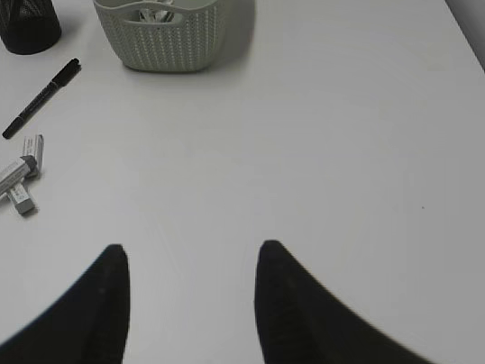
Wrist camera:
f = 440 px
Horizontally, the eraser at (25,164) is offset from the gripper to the left.
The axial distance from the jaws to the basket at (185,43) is 41.1 centimeters.
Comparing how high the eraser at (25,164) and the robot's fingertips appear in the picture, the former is higher.
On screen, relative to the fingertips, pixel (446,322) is lower.
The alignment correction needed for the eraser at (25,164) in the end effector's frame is 15.9 centimeters to the left and 8.9 centimeters down.
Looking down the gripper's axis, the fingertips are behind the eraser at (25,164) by 30.8 centimeters.
